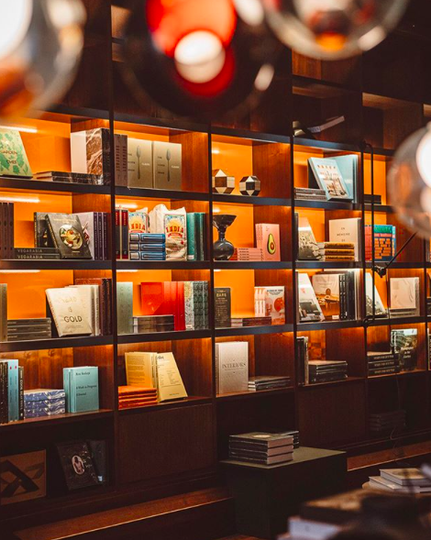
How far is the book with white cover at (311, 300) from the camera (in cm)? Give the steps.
Edges: (305, 272), (307, 321)
Actual size ~ 29.9 cm
Size in the image = sqrt((307 - 305)**2 + (321 - 272)**2) = 49 px
Focal length ~ 870 px
Depth = focal length * actual size / size in the image = 870 * 29.9 / 49 = 530.9 cm
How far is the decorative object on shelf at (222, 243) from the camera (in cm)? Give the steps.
Edges: (224, 214), (224, 260)
Actual size ~ 25.9 cm
Size in the image = 260 - 214 = 46 px
Depth = focal length * actual size / size in the image = 870 * 25.9 / 46 = 489.8 cm
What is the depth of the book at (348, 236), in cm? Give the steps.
Edges: (356, 217), (356, 261)
Actual size ~ 28.2 cm
Size in the image = 261 - 217 = 44 px
Depth = focal length * actual size / size in the image = 870 * 28.2 / 44 = 557.6 cm
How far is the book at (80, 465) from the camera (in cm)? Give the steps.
Edges: (70, 441), (83, 489)
Actual size ~ 23.7 cm
Size in the image = sqrt((83 - 70)**2 + (489 - 441)**2) = 50 px
Depth = focal length * actual size / size in the image = 870 * 23.7 / 50 = 412.4 cm
